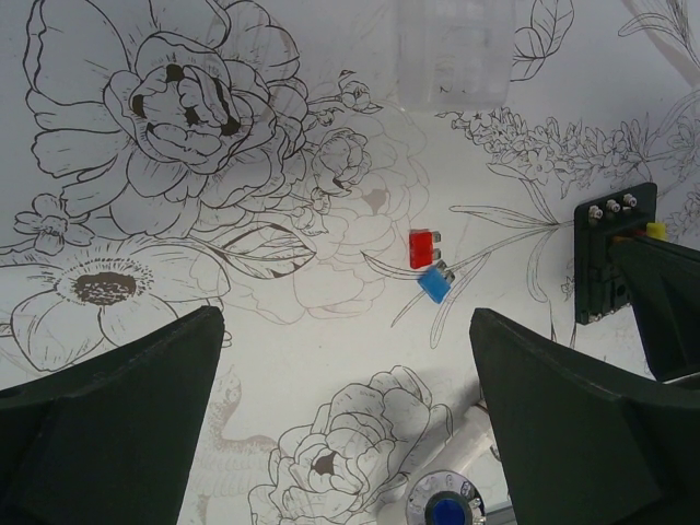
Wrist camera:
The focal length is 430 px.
[request] Find a red fuse and give the pixel.
[reply] x=420, y=245
[request] What's the distance from my viewpoint to the blue fuse, in centimetres? Use a full sentence.
[reply] The blue fuse sits 24.2 centimeters from the camera.
[request] Give me the range from the camera to pixel x=551, y=461. (in centimetres) Use a full sentence.
[reply] From the lens, pixel x=551, y=461 is about 9.1 centimeters away.
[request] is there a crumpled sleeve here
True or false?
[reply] false
